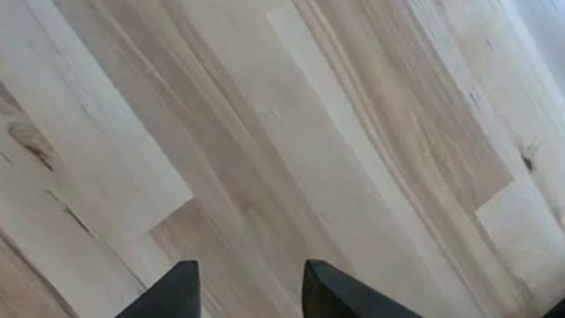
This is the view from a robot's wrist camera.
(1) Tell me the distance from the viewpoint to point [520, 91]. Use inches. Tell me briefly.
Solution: Seen from the camera, point [520, 91] lies at a depth of 13.3 inches.
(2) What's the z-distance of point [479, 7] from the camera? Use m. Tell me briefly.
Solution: The z-distance from the camera to point [479, 7] is 0.326 metres.
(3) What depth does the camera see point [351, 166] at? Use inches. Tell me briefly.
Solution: The depth of point [351, 166] is 11.9 inches.
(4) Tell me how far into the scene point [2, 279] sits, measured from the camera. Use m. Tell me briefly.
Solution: Point [2, 279] appears at a camera distance of 0.240 metres.
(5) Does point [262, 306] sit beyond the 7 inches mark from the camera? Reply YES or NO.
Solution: YES
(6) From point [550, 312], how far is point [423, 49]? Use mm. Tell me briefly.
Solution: The distance of point [550, 312] from point [423, 49] is about 190 millimetres.
